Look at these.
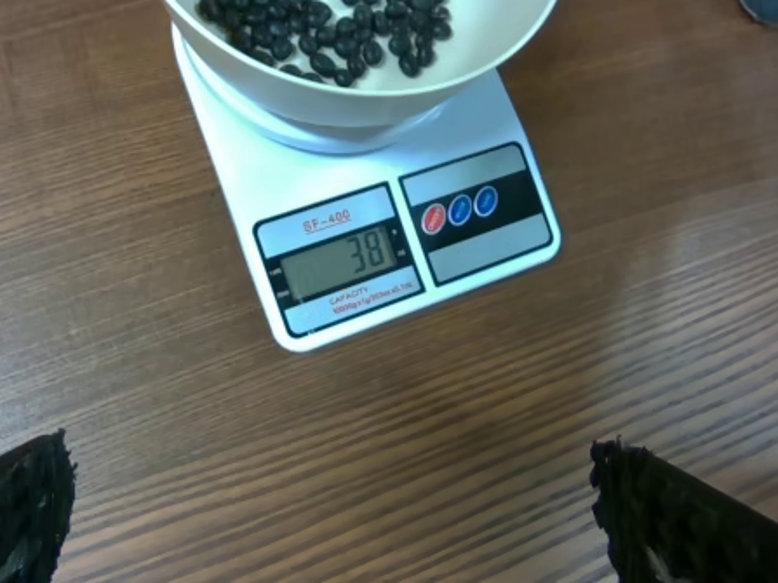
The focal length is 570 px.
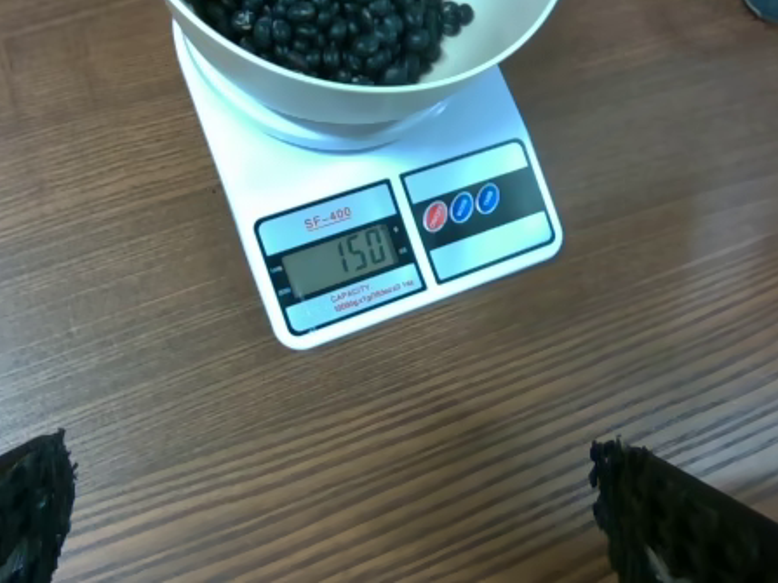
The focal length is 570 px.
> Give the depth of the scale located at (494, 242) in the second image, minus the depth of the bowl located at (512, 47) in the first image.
3.1 in
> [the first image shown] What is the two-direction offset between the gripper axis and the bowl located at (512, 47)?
2.3 in right, 2.2 in up
